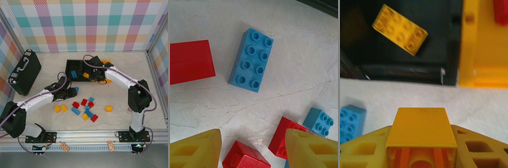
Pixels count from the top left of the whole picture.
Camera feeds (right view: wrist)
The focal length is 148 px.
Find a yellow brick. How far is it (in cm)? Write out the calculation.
Location: (399, 29)
Edge pixels: (377, 15), (421, 44)
Size in pixels = sqrt((421 - 377)^2 + (44 - 15)^2) = 53 px
Actual size ≈ 6.4 cm
Distance from the camera = focal length * actual size / size in pixels = 148 * 6.4 / 53 = 17.9 cm
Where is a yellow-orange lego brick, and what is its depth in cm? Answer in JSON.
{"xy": [421, 124], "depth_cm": 7.7}
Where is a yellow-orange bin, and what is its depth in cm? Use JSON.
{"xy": [487, 55], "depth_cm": 17.5}
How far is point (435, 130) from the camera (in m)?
0.07
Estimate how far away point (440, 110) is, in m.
0.09
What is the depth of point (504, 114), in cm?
17.7
